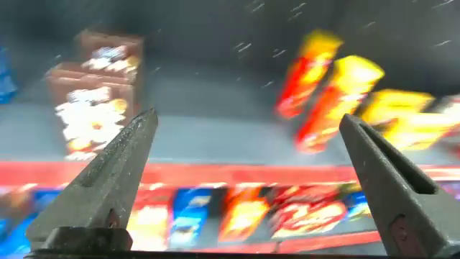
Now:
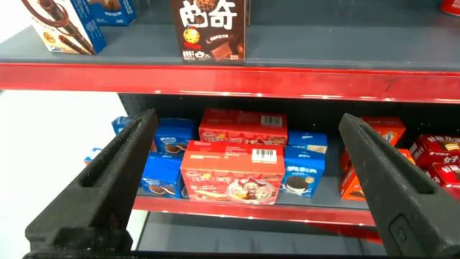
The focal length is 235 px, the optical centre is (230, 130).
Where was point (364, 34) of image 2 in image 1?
[224, 128]
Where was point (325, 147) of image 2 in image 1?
[207, 198]
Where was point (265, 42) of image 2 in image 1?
hidden
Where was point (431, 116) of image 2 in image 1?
hidden
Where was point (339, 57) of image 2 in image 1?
[203, 154]
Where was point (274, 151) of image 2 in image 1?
[163, 207]
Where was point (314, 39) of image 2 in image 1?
[187, 134]
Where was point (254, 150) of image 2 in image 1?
[144, 209]
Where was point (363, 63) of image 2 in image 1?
[219, 160]
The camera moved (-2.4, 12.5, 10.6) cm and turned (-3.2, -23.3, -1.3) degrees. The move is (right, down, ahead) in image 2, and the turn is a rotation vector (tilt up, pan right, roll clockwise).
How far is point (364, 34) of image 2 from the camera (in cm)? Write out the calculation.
Same point in image 1: (224, 128)
Lens distortion: small
Corrected for the turn = (224, 128) rotated by (3.2, 23.3, 1.3) degrees = (325, 115)
Parallax in y = 115 - 34 = 81 px
Pixels from centre = 115 - 130 = -15 px
Depth = (focal length * move down - pixels from centre * move ahead) / parallax = (235 * 12.5 - (-15) * 10.6) / 81 = (2937.5 - (-159)) / 81 = 3096.5 / 81 = 38.2 cm
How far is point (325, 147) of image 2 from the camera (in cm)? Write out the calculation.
Same point in image 1: (207, 198)
Lens distortion: small
Corrected for the turn = (207, 198) rotated by (3.2, 23.3, 1.3) degrees = (303, 187)
Parallax in y = 187 - 147 = 40 px
Pixels from centre = 187 - 130 = 57 px
Depth = (focal length * move down - pixels from centre * move ahead) / parallax = (235 * 12.5 - 57 * 10.6) / 40 = (2937.5 - 604.2) / 40 = 2333.3 / 40 = 58.3 cm
